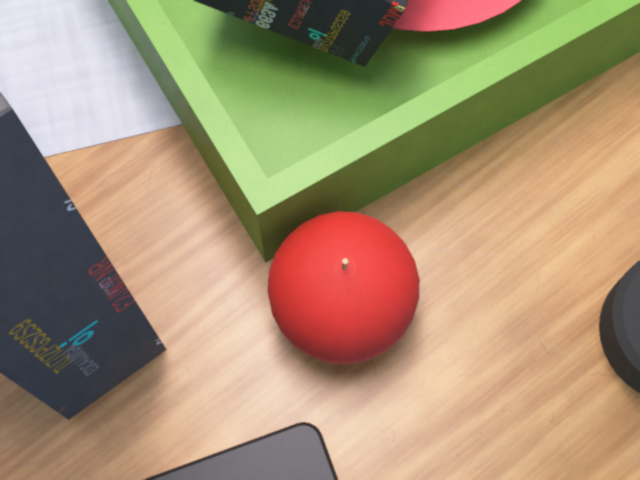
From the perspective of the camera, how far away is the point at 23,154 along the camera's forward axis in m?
0.30

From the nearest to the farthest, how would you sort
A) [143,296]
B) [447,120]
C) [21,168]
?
[21,168]
[447,120]
[143,296]

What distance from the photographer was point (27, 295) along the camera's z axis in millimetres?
383

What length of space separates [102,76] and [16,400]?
0.18m

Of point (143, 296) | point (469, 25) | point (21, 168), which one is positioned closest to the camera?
point (21, 168)

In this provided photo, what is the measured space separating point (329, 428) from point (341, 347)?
2.28 inches

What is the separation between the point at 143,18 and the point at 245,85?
8.4 centimetres

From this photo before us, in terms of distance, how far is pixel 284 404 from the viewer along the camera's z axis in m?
0.55

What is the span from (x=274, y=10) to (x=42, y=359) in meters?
0.21

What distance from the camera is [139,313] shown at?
1.568ft

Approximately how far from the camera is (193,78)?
0.52 meters

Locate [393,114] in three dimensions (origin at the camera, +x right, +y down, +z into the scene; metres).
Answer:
(0.034, -0.059, 0.512)

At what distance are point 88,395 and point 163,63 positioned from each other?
164 millimetres

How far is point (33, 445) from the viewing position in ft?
1.77

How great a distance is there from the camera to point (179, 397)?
1.794ft

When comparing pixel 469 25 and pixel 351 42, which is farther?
pixel 469 25

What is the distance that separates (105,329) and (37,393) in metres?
0.04

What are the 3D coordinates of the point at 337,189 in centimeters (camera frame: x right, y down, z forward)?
(0.8, -2.4, 52.8)

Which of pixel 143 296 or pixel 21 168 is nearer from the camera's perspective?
pixel 21 168

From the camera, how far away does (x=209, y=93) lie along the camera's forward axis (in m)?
0.52

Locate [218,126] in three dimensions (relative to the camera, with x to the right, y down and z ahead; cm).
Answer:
(-4.7, -5.3, 51.0)

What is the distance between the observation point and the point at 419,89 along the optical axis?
23.43 inches
